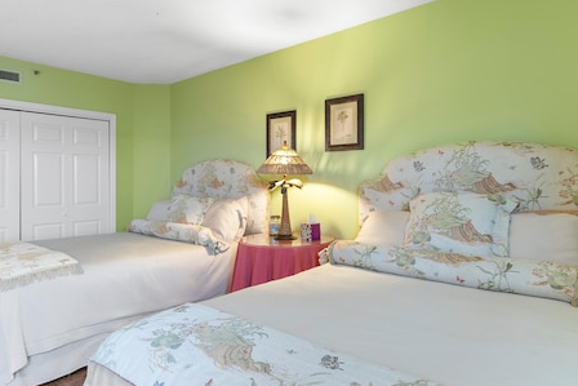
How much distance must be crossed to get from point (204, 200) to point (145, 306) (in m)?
1.13

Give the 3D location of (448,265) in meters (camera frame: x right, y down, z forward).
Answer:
(0.71, 0.32, 1.69)

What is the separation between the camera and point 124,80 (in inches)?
170

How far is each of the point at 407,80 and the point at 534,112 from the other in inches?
31.9

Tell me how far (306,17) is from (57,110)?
2.68 meters

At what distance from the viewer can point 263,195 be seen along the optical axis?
11.1 ft

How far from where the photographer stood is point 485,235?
1827 millimetres

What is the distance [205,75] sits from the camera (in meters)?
4.02

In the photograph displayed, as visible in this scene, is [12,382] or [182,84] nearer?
[12,382]

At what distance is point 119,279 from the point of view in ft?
7.88

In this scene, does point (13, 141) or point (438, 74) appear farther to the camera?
point (13, 141)

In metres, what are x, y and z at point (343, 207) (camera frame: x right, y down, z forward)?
(0.42, 0.11, 2.94)

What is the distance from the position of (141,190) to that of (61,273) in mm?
2363

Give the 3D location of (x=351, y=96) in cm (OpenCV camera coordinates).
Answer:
(47, -72, 285)

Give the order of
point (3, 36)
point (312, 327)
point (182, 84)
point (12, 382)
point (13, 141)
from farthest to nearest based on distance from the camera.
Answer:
point (182, 84)
point (13, 141)
point (3, 36)
point (12, 382)
point (312, 327)

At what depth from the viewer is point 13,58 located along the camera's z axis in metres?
3.56

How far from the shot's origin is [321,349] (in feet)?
3.28

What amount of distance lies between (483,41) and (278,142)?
171 cm

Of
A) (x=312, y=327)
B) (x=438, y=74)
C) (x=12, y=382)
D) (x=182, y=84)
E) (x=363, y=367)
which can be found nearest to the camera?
(x=363, y=367)

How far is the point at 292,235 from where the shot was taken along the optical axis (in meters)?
2.97

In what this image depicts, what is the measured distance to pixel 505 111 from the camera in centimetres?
221

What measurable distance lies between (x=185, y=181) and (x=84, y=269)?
5.99ft

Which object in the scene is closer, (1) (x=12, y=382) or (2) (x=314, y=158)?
(1) (x=12, y=382)
